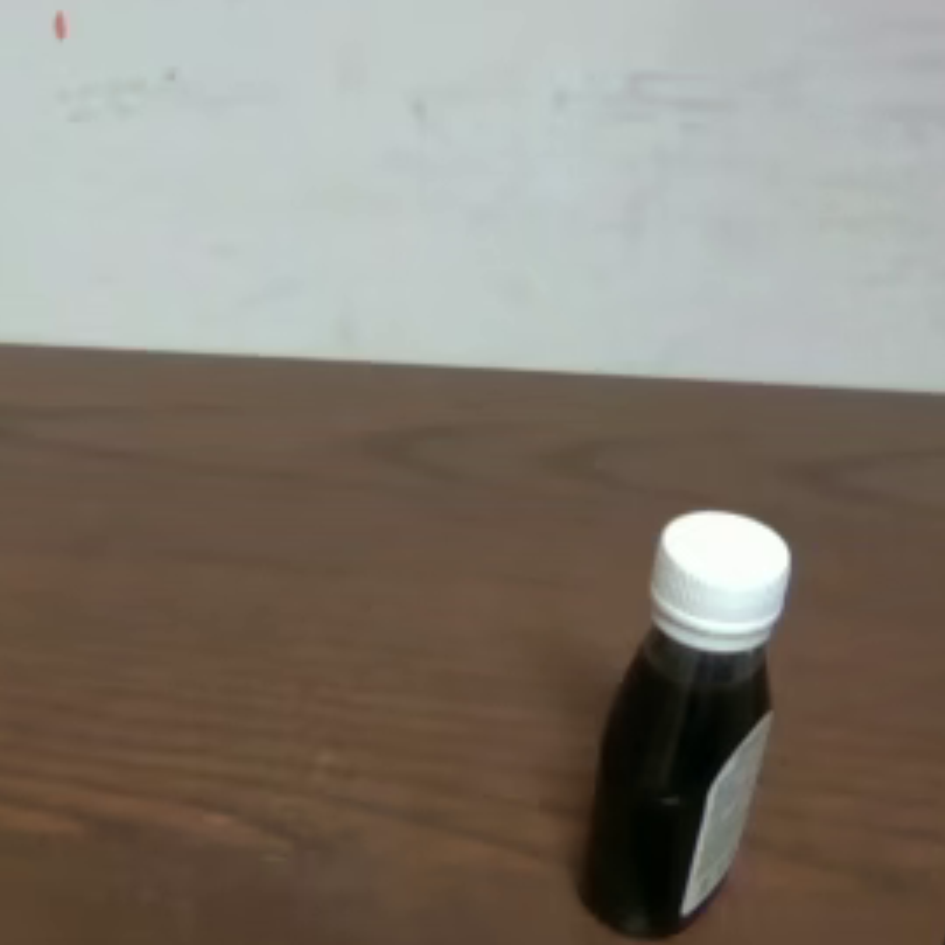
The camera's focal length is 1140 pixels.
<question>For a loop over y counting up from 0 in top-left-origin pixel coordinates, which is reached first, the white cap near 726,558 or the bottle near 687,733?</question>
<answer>the white cap</answer>
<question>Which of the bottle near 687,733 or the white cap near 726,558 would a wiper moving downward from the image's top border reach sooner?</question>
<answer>the white cap</answer>
